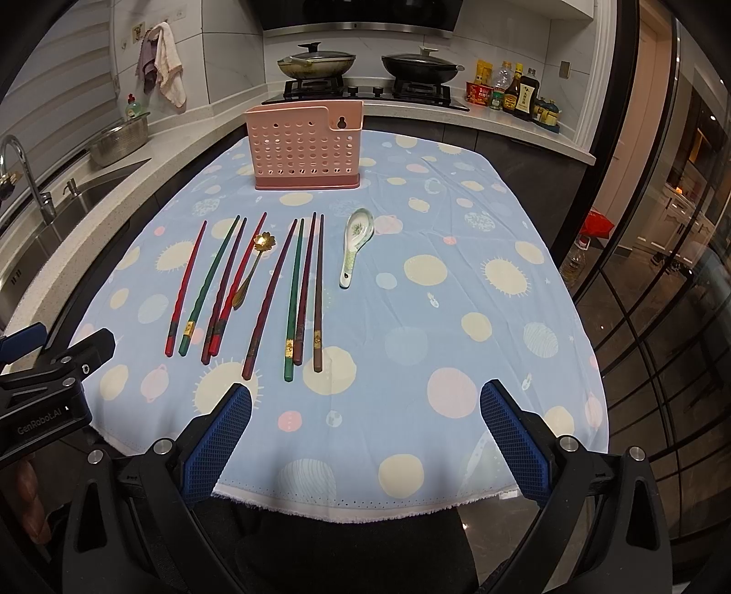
What's the camera depth reading for pixel 216,193 in mm?
426 mm
Between the tablecloth at pixel 480,283 and pixel 365,517, which is further from where the shot was taken?
the tablecloth at pixel 480,283
From the camera's point of view, is the pink utensil holder at pixel 305,146 or the gold spoon at pixel 242,292 farther away?
the pink utensil holder
Estimate how far from the lens the stove at pixel 366,94 is. Give it in mm.
829 mm
How far is the white ceramic spoon at pixel 354,245 from me, looking through this camera in mm?
344 mm
Pixel 432,234 further away than pixel 221,345?
yes
What depth does the camera see pixel 586,193 at in mm?
868 mm
